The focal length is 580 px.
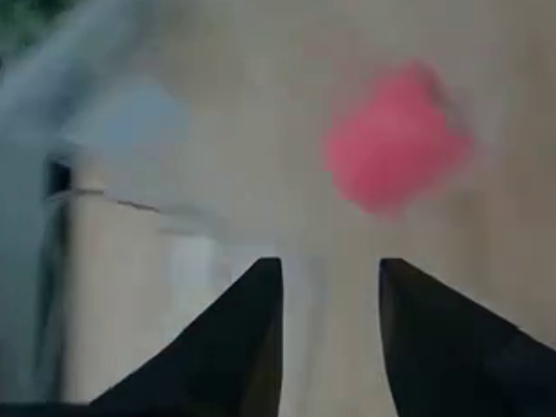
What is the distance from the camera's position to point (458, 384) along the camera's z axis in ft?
0.232

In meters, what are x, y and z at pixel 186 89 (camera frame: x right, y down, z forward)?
(-0.077, -0.100, 0.482)

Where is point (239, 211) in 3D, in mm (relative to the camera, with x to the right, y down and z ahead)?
(-28, 2, 427)

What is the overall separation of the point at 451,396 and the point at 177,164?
42.0 cm

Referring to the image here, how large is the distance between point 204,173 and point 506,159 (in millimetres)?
231

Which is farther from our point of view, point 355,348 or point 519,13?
point 355,348

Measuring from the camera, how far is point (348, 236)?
1.208 ft

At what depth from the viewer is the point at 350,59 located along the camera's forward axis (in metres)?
0.385

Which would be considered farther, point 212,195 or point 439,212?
point 212,195

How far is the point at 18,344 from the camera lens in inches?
76.23

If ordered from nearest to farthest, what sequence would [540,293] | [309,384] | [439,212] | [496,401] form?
[496,401] < [540,293] < [439,212] < [309,384]

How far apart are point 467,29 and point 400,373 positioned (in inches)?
11.53

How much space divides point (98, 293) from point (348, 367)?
0.258 metres

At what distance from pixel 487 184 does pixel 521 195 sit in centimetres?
1.9

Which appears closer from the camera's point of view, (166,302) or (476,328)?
(476,328)

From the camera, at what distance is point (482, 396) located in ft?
0.212

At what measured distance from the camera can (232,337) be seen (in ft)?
0.237

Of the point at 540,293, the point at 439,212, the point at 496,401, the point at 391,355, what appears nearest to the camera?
the point at 496,401

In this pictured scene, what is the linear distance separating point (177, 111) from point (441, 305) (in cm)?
42.7

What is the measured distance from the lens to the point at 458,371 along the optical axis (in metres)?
0.070

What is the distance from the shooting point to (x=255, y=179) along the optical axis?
42.1 centimetres

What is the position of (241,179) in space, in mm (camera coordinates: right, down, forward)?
(-27, -22, 430)

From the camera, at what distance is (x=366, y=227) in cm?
36.1
